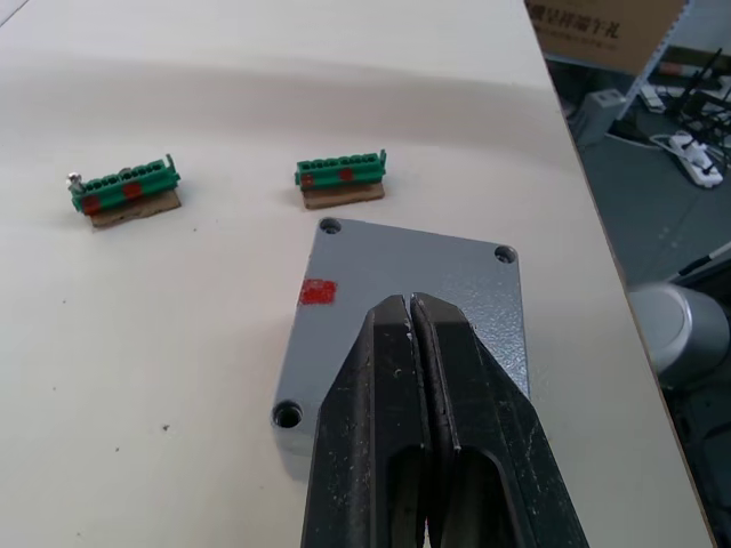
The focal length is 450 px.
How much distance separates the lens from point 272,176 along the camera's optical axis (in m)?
0.248

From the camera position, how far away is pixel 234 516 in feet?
0.497

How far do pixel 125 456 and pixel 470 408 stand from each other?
149mm

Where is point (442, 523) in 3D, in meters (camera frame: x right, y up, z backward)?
(0.010, -0.035, -0.062)

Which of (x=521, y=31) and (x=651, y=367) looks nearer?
(x=651, y=367)

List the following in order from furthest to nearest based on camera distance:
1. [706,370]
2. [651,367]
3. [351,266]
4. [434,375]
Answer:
[706,370] > [651,367] > [351,266] > [434,375]

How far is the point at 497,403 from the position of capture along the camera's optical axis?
0.210 feet

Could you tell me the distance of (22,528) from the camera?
146mm

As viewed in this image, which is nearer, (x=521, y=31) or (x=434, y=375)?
(x=434, y=375)

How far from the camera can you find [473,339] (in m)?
0.073

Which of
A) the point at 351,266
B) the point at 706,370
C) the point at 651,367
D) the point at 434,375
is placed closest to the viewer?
the point at 434,375

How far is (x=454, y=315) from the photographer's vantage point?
0.079 m

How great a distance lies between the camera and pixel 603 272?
237 mm

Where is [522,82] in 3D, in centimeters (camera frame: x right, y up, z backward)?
(11.7, 14.3, -33.7)

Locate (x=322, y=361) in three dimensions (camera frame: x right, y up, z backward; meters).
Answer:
(-0.013, -0.025, -0.129)

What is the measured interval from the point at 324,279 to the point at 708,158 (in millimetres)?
1672

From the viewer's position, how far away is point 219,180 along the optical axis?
0.794ft

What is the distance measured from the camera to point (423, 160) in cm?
27.0

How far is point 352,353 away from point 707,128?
184.7cm

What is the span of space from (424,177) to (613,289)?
0.118 m

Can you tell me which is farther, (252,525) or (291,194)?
(291,194)

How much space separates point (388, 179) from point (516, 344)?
14.6 centimetres
